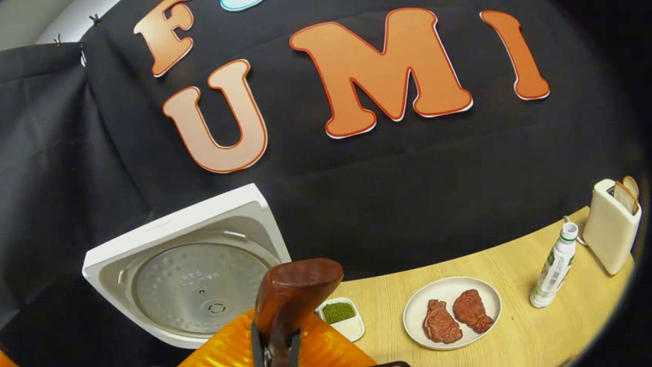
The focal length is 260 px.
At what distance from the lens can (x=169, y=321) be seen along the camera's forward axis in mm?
219

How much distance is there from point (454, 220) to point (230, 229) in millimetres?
585

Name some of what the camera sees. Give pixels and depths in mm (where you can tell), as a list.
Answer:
- toaster (611, 226)
- white plate (451, 285): 455 mm
- white bottle (552, 264)
- cooker lid (193, 285): 221 mm
- wooden spoon (295, 292): 71 mm

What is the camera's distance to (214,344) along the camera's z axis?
73 millimetres

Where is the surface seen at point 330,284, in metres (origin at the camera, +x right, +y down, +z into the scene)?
(0.003, 0.037, 0.075)

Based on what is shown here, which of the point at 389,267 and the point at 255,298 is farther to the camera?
the point at 389,267

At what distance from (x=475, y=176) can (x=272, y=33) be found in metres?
0.627

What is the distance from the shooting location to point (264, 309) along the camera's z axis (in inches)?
3.10

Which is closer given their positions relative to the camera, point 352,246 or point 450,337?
point 450,337

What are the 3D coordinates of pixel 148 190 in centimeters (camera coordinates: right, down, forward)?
(-59.8, 1.9, 68.4)

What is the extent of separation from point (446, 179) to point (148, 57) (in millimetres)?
933

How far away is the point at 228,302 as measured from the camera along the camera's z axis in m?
0.249

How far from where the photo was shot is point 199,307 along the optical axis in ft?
0.766

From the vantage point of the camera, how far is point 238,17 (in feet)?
1.534

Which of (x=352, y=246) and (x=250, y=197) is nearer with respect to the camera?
(x=250, y=197)

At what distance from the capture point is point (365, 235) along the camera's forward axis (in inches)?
25.73

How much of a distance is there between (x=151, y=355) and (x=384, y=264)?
2.790 feet

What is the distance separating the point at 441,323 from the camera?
14.43 inches
